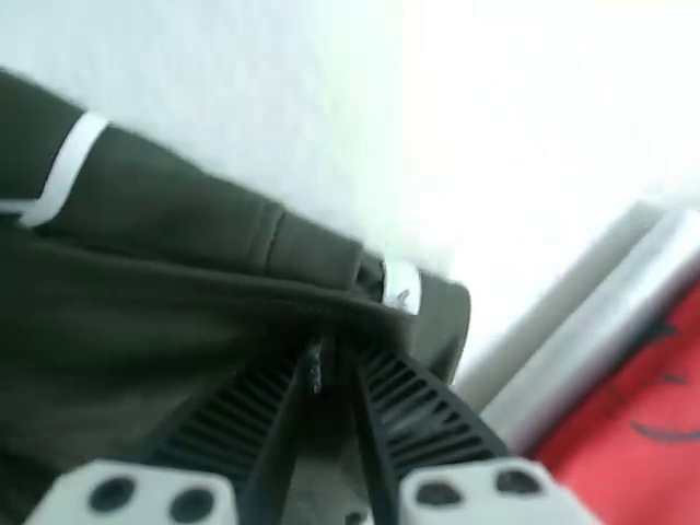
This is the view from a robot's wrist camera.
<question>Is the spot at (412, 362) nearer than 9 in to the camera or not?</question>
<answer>yep</answer>
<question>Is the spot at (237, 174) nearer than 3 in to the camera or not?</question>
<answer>nope</answer>
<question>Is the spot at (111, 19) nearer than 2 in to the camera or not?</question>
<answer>nope</answer>
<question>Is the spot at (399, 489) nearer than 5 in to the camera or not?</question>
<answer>yep</answer>
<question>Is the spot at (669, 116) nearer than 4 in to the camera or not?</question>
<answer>nope</answer>
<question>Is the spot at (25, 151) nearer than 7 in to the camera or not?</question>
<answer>yep</answer>
